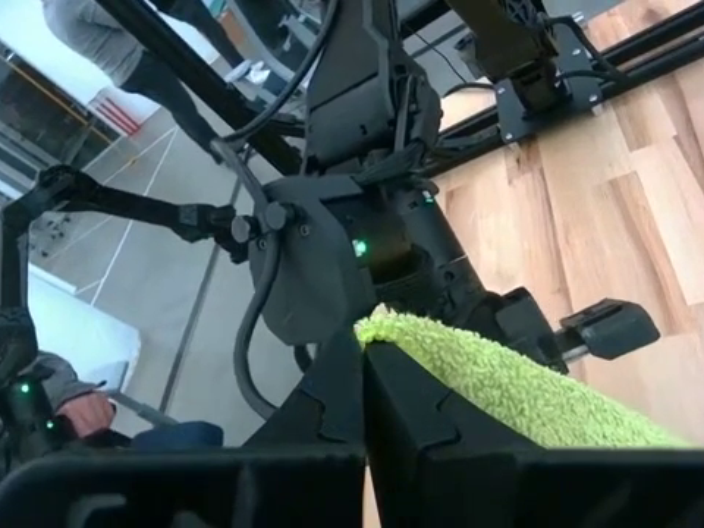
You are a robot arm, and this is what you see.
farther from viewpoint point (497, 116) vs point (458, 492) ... point (497, 116)
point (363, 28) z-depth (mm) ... 276
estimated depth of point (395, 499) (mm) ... 76
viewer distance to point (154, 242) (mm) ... 3768
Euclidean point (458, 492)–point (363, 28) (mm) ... 276
